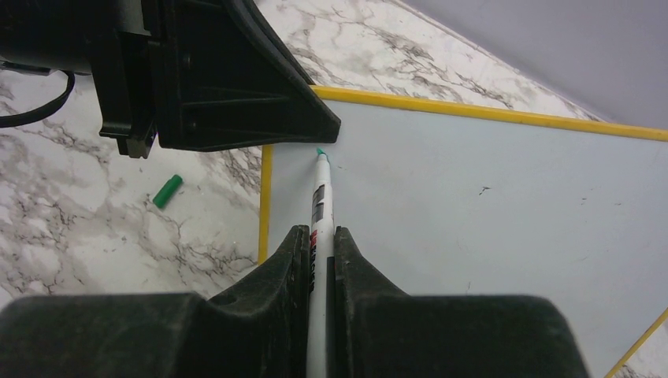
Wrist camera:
Relative to the camera, the white marker at (319, 198) sits at a depth of 16.0 cm.
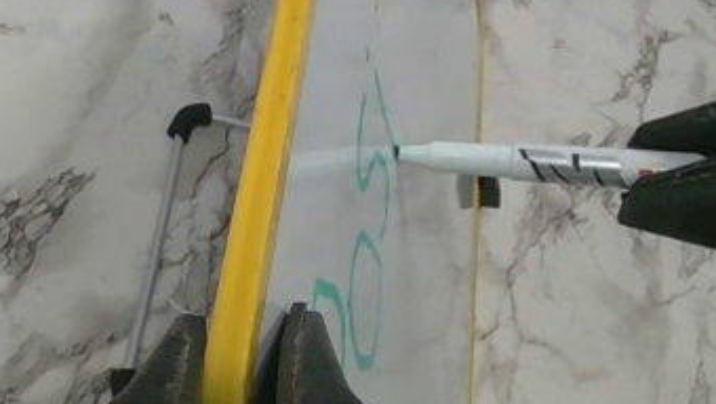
Relative to the camera, the marker at (519, 158) sits at a depth of 23.8 cm.
